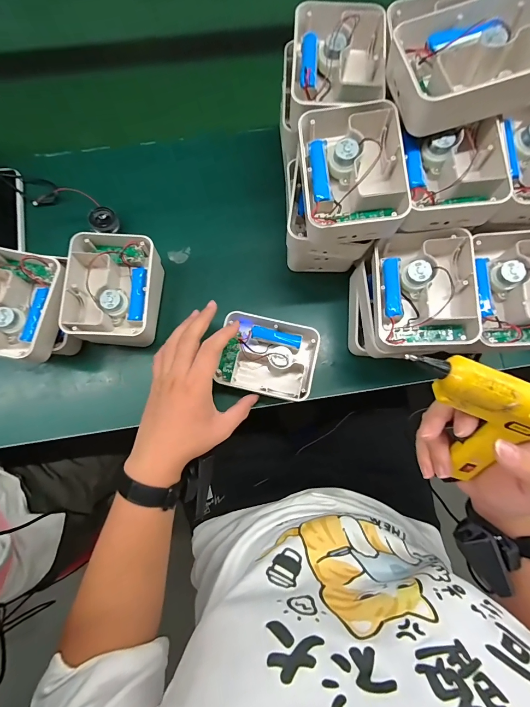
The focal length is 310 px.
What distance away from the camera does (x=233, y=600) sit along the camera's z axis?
29.2 cm

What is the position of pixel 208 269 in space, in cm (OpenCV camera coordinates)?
(-8.6, -12.7, 47.6)

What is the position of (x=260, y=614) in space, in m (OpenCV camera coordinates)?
(-0.003, 0.223, 0.267)

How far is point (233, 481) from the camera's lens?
56.7cm

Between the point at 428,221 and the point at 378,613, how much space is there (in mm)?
374

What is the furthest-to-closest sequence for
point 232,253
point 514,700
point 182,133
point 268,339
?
point 182,133 → point 232,253 → point 268,339 → point 514,700

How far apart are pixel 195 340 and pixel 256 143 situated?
0.414 meters

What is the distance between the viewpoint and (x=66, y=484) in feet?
1.815

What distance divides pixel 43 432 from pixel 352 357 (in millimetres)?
437

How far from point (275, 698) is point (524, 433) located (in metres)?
0.266

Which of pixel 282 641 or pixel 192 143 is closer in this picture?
pixel 282 641

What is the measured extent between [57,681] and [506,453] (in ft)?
1.458

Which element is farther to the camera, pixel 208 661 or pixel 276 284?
pixel 276 284

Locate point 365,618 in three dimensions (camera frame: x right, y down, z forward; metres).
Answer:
(0.086, 0.227, 0.269)

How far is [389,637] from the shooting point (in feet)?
0.794

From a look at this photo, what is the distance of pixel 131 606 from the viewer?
0.337m

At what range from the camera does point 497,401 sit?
9.24 inches

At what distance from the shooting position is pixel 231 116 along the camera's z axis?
0.546m

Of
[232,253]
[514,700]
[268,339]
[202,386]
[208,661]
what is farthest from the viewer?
[232,253]

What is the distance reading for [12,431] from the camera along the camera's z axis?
0.422 metres

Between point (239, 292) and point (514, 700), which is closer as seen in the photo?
point (514, 700)

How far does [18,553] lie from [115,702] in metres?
0.337

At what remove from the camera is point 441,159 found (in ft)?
1.077
